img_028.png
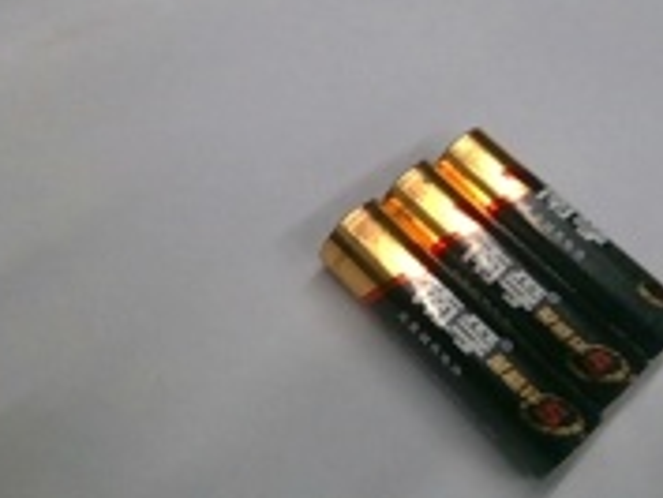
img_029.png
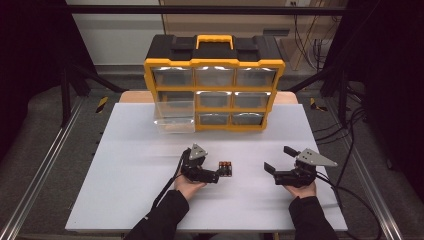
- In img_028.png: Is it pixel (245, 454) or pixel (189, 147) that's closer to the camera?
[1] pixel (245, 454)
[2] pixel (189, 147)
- 1
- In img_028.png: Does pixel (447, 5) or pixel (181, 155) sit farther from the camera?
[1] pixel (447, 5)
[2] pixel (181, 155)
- 1
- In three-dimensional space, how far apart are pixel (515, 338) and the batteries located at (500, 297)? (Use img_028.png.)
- 0.7 cm
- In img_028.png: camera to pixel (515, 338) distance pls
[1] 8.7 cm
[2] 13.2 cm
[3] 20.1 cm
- 2
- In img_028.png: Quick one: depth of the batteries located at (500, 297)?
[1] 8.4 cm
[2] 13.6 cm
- 2
